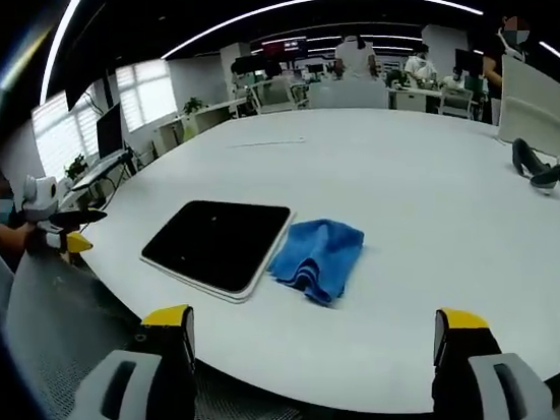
| farther item, the spot at (265, 150) vs the spot at (360, 347) | the spot at (265, 150) |
| distant one of the spot at (259, 119), the spot at (406, 133) | the spot at (259, 119) |
| depth of the spot at (411, 336) | 136 millimetres |
